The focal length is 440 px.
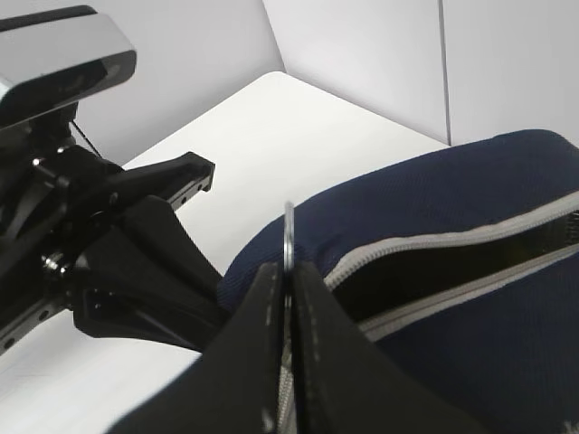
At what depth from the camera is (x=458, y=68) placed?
486 millimetres

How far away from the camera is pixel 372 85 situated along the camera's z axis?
0.654m

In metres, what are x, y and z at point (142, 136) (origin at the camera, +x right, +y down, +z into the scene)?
(-0.287, -0.124, 0.858)

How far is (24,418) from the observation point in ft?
1.556

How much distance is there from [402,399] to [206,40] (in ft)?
2.748

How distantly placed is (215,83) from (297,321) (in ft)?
2.720

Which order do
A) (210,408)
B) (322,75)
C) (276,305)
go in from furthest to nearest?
(322,75) > (276,305) > (210,408)

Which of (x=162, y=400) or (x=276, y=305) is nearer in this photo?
(x=162, y=400)

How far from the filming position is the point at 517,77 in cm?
42.6

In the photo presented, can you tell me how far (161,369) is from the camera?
0.463 meters

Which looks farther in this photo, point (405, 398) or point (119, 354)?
point (119, 354)

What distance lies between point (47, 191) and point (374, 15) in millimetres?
475

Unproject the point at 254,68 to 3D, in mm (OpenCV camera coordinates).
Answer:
(-73, -264, 888)

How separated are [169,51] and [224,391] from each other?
814mm

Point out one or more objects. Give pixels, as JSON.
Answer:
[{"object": "zipper strips", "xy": [438, 240]}]

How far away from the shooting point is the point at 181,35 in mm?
790

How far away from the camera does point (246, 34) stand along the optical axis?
2.772 ft

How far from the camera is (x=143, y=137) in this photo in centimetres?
86.0
